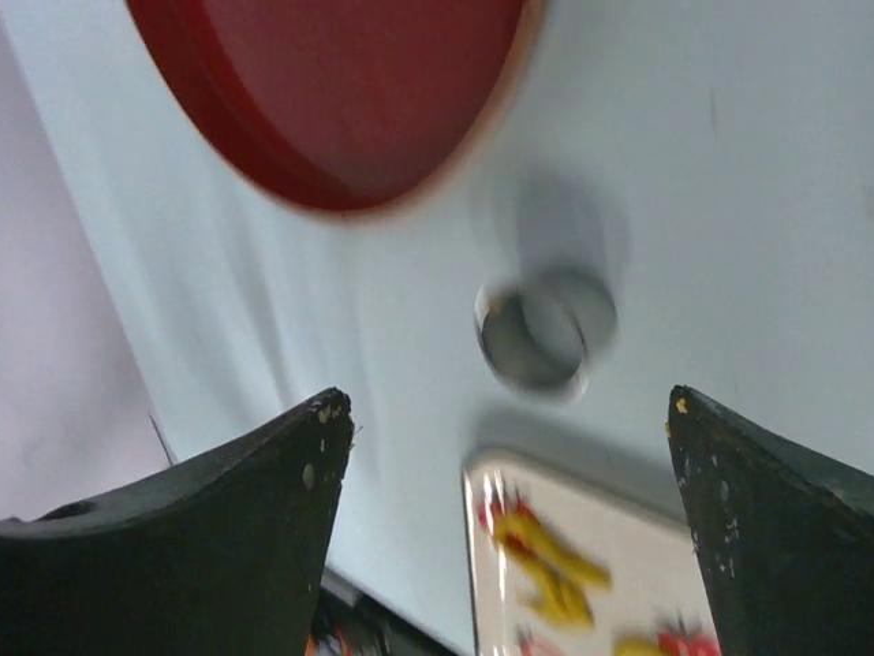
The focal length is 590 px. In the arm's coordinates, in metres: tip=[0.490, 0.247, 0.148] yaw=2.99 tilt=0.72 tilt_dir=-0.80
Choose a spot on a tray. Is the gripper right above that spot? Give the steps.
Tray: pixel (652, 611)
Where the gripper would land: (687, 256)
Offset right in the image: about 0.007 m, after correcting for the viewing angle (in raw pixels, the point is left of the landing spot)
Offset up in the image: about -0.218 m
Image right, in the arm's axes = (cos(yaw), sin(yaw)) = (cos(2.99), sin(2.99)) = (-0.989, 0.151)
Image up, in the arm's axes = (-sin(yaw), cos(yaw)) = (-0.151, -0.989)
Move = offset right * image right + offset up * image up = 0.007 * (-0.989, 0.151) + (-0.218) * (-0.151, -0.989) = (0.026, 0.217) m
New position = tip + move = (0.490, 0.247) + (0.026, 0.217) = (0.516, 0.464) m
Distance to move = sqrt(0.026^2 + 0.217^2) = 0.219 m
Lined up (within 0.02 m)? 0.219 >= 0.02, so no
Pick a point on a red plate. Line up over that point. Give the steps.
Red plate: pixel (337, 92)
Where the gripper would land: (687, 256)
Offset right in the image: about -0.199 m
Offset up in the image: about 0.055 m
Image right, in the arm's axes = (cos(yaw), sin(yaw)) = (cos(2.99), sin(2.99)) = (-0.989, 0.151)
Image up, in the arm's axes = (-sin(yaw), cos(yaw)) = (-0.151, -0.989)
Move = offset right * image right + offset up * image up = -0.199 * (-0.989, 0.151) + 0.055 * (-0.151, -0.989) = (0.189, -0.084) m
New position = tip + move = (0.490, 0.247) + (0.189, -0.084) = (0.679, 0.163) m
Distance to move = sqrt(0.189^2 + (-0.084)^2) = 0.207 m
Lined up to begin with (within 0.02 m)? 0.207 >= 0.02, so no
